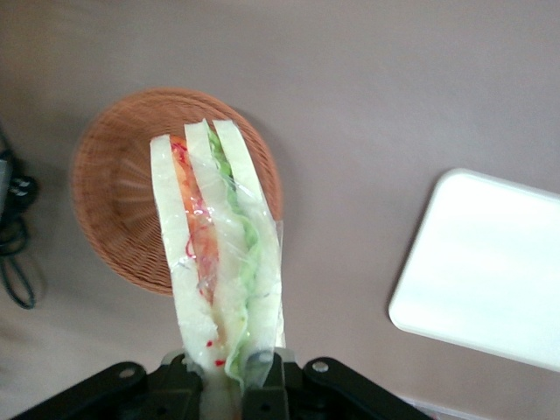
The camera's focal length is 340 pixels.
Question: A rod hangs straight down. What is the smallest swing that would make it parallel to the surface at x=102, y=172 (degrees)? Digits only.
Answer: 32

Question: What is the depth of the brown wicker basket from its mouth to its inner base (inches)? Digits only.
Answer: 1.8

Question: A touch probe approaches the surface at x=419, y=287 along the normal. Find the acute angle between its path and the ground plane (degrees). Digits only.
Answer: 89

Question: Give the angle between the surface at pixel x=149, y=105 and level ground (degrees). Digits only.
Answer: 55

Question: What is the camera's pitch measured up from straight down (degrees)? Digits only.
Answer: 14

